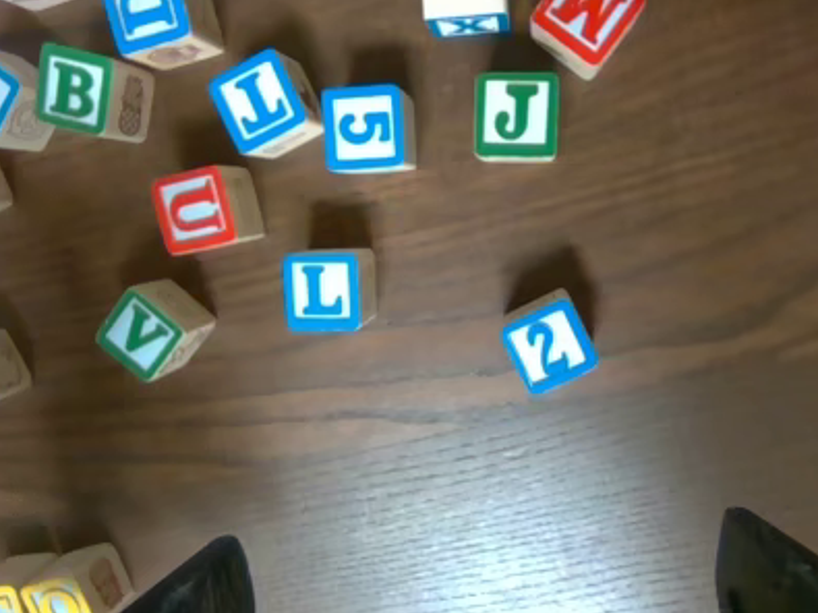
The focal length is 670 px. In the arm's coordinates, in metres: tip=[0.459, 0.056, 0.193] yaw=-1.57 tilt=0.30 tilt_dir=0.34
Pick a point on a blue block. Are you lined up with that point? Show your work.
Blue block: pixel (545, 338)
Going straight down, the gripper lands at: (510, 360)
Offset right in the image ≈ 0.014 m
Offset up in the image ≈ 0.009 m
Image right, in the arm's axes = (cos(yaw), sin(yaw)) = (cos(-1.57), sin(-1.57)) = (0.001, -1.000)
Image up, in the arm's axes = (-sin(yaw), cos(yaw)) = (1.000, 0.001)
Move = offset right · image right + offset up · image up = 0.014 · (0.001, -1.000) + 0.009 · (1.000, 0.001) = (0.009, -0.014) m
Goal = tip + move = (0.459, 0.056) + (0.009, -0.014) = (0.468, 0.042) m
Length of the move = √(0.009² + (-0.014)²) = 0.017 m
Lined up (within 0.02 m)? 0.017 < 0.02, so yes
